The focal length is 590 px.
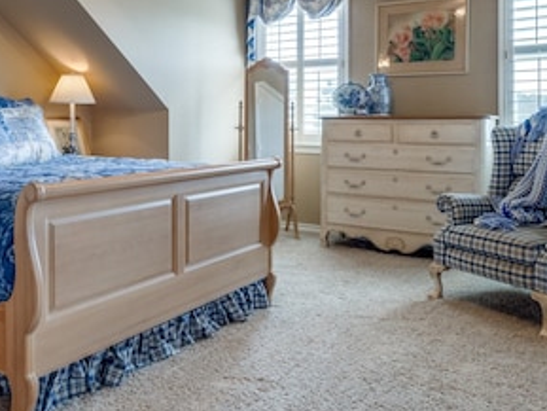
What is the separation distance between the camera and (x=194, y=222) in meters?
2.67

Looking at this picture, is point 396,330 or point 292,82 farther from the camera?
point 292,82

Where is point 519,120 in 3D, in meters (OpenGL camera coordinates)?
(1.73, 0.63, -4.43)

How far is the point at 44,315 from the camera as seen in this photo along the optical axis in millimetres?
1931

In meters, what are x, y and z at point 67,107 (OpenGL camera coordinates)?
(-1.66, 0.79, -4.50)

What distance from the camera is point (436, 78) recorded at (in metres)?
4.63

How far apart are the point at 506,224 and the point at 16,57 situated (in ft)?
11.1

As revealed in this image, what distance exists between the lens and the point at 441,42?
4541 millimetres

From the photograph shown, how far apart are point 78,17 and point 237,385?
8.65 feet

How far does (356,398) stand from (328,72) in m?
3.38

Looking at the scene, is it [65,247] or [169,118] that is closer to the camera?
[65,247]

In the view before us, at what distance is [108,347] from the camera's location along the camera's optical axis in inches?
88.1

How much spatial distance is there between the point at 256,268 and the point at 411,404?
1128 mm

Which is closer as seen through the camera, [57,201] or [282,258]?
[57,201]

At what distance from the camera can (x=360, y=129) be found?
14.6 ft

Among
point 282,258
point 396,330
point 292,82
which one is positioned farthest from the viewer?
point 292,82

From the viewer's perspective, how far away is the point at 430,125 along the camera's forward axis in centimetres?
418

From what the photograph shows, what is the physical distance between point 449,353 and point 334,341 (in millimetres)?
478

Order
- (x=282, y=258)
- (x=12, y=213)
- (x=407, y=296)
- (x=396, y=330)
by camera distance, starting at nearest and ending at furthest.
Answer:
(x=12, y=213), (x=396, y=330), (x=407, y=296), (x=282, y=258)

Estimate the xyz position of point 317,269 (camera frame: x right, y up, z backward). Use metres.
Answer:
(0.26, -0.40, -4.00)

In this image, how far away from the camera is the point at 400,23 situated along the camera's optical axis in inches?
184

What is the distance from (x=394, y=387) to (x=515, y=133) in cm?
197

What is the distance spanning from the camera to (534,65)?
4.33 m
